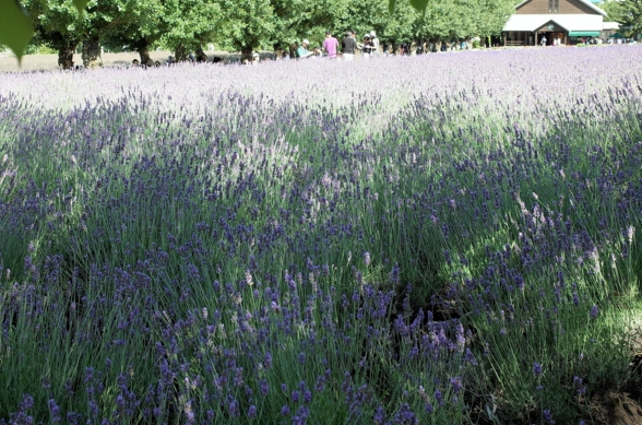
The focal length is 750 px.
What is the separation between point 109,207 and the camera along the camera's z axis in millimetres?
4082

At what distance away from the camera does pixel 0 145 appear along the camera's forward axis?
18.3 ft

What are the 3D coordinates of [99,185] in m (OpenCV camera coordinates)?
(-1.29, -0.16, 4.32)

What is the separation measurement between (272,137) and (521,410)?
3.67 meters

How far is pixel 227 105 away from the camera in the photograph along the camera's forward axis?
25.5ft

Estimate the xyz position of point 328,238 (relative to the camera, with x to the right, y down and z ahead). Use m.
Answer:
(0.03, 0.12, 3.44)

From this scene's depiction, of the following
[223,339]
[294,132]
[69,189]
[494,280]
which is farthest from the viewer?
[294,132]

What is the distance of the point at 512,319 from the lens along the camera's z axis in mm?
2878

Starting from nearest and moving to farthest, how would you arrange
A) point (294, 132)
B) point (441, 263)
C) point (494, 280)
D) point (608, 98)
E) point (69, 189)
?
point (494, 280) → point (441, 263) → point (69, 189) → point (294, 132) → point (608, 98)

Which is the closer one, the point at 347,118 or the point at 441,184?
the point at 441,184

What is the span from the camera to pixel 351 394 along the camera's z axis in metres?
2.25

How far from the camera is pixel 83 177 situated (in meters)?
4.72

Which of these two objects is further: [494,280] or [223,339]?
[494,280]

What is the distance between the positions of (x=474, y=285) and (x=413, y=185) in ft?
4.53

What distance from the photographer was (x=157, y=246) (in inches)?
146

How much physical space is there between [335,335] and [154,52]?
4573 cm

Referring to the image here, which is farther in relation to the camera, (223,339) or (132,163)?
(132,163)

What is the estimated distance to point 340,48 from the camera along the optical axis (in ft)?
121

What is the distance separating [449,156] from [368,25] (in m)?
31.1

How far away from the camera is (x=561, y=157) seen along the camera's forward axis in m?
4.69

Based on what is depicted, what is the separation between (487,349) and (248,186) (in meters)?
1.98

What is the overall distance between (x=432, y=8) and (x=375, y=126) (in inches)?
1559

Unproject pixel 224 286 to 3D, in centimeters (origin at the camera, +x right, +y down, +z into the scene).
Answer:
(-39, 29, 301)
